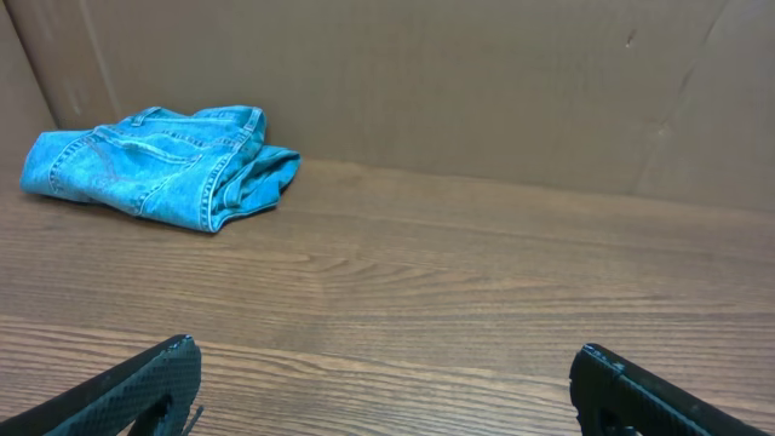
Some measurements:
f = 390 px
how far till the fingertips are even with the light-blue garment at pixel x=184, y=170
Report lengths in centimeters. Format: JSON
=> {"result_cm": 35.1}
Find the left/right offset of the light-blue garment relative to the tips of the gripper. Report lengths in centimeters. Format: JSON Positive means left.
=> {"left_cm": 23.2}
